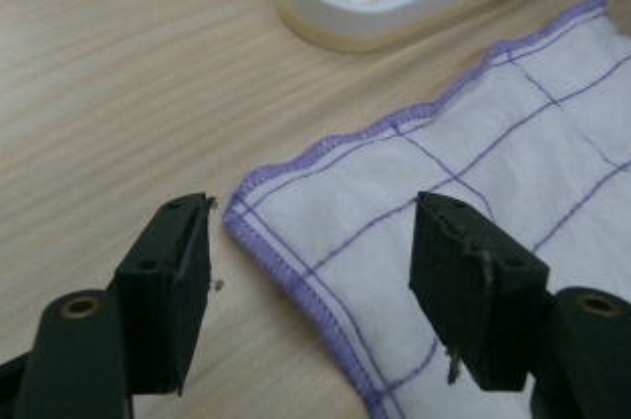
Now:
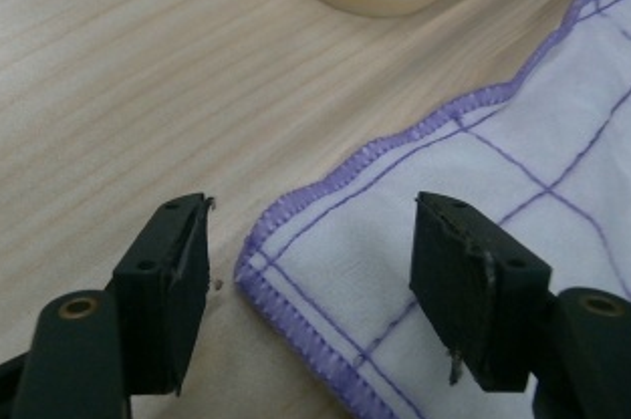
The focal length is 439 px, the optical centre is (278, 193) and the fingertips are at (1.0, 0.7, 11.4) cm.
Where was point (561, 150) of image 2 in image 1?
[468, 151]
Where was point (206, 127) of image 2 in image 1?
[207, 119]
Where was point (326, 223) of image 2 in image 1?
[293, 188]
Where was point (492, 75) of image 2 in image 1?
[426, 98]
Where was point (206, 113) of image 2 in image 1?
[208, 110]
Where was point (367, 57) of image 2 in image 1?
[333, 80]
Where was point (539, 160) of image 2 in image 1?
[451, 157]
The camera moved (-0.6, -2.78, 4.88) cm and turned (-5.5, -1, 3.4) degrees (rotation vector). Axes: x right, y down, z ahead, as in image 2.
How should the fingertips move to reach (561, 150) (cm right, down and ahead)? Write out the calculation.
Match in image 1: (468, 151)
Lens distortion: small
Without the rotation = (468, 151) rotated by (5.5, 1, -3.4) degrees = (476, 96)
Disparity in x = 476 − 561 = -85 px
Pixels from centre = 476 − 278 = 198 px
Depth = (focal length × move right − pixels from centre × move ahead) / disparity = (439 × (-0.6) − 198 × 4.88) / (-85) = (-263.4 − 966.24) / (-85) = -1229.64 / (-85) = 14.5 cm
Right of the camera = (x − centre x) × depth / focal length = (561 − 278) × 14.5 / 439 = 9.3 cm
Down from the camera = (y − centre y) × depth / focal length = (150 − 193) × 14.5 / 439 = -1.4 cm
Offset = (right, down, depth) − fingertips = (9.3, -1.4, 14.5) − (1.0, 0.7, 11.4) = (8.3, -2.1, 3.1) cm
Would closing now pinch that exact spot? no
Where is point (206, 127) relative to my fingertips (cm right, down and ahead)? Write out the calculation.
Match in image 1: (207, 119)
Lens distortion: small
Without the rotation = (207, 119) rotated by (5.5, 1, -3.4) degrees = (208, 79)
Disparity in y = 79 − 127 = -48 px
Pixels from centre = 79 − 193 = -114 px
Depth = (focal length × move down − pixels from centre × move ahead) / disparity = (439 × (-2.78) − (-114) × 4.88) / (-48) = (-1220.42 − (-556.32)) / (-48) = -664.1 / (-48) = 13.8 cm
Right of the camera = (x − centre x) × depth / focal length = (206 − 278) × 13.8 / 439 = -2.3 cm
Down from the camera = (y − centre y) × depth / focal length = (127 − 193) × 13.8 / 439 = -2.1 cm
Offset = (right, down, depth) − fingertips = (-2.3, -2.1, 13.8) − (1.0, 0.7, 11.4) = (-3.3, -2.8, 2.4) cm
Would closing now pinch that exact spot? no
